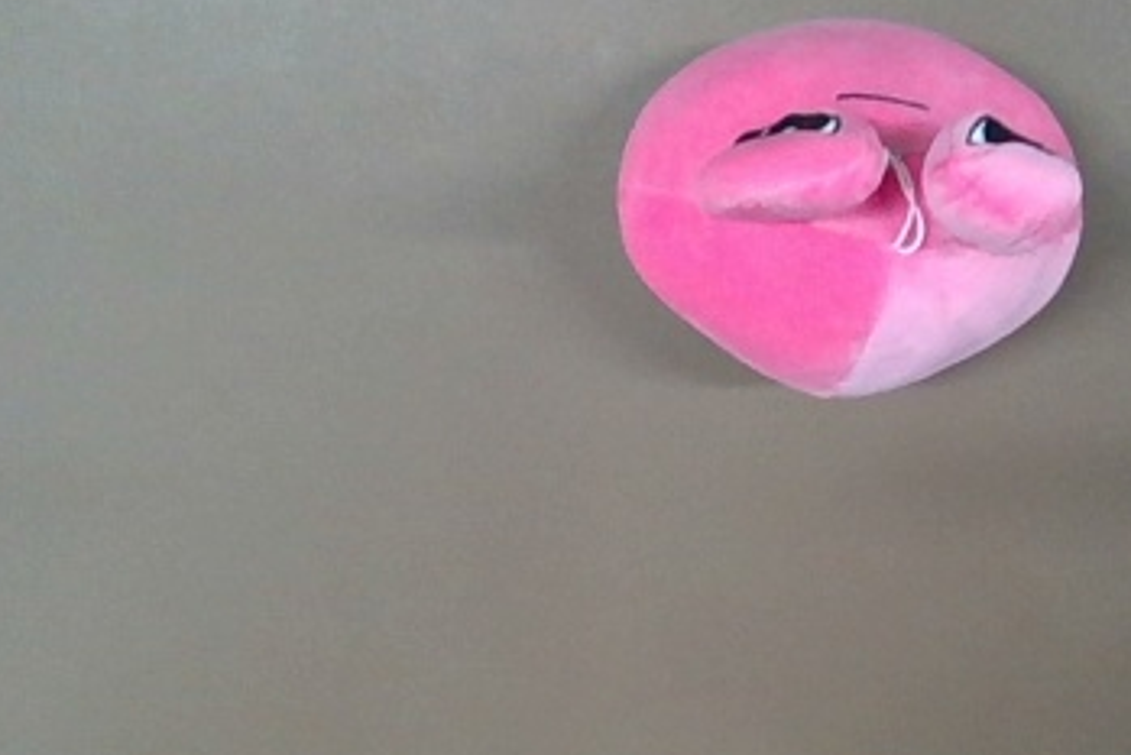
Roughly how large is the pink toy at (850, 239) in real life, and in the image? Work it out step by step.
Real size ≈ 14.3 cm
Edges: (850, 21), (850, 393)
Size in pixels = 393 - 21 = 372 px
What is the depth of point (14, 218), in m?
0.604
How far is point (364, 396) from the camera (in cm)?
61.6
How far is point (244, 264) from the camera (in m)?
0.601
